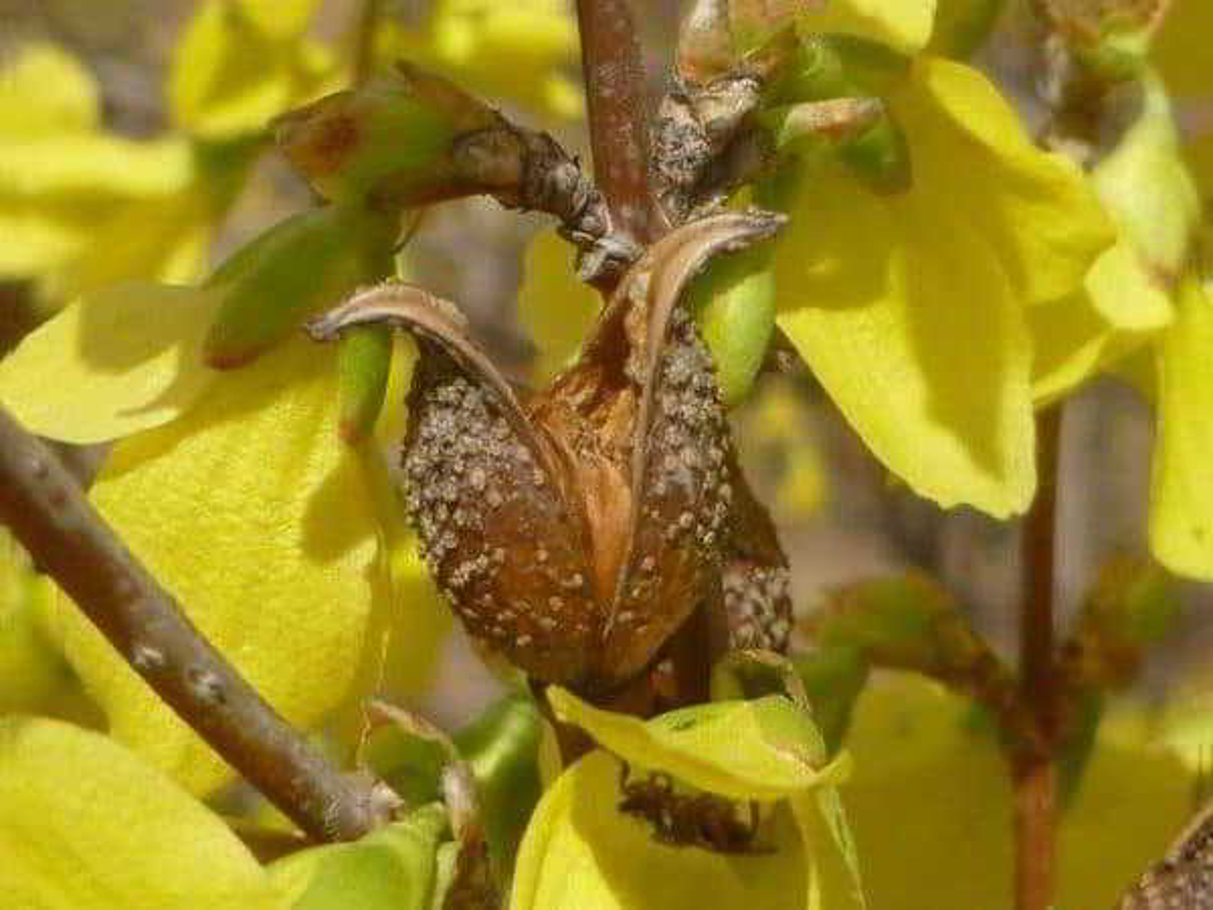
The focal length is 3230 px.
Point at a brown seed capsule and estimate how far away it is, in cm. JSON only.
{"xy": [573, 472], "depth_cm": 9.5}
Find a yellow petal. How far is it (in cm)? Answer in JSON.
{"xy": [247, 555], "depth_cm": 10.6}
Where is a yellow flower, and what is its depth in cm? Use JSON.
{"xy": [941, 288], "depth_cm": 11.0}
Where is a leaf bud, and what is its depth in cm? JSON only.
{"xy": [381, 134], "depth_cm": 9.8}
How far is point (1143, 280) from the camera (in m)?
0.12
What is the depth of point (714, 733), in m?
0.09
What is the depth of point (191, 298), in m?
0.11
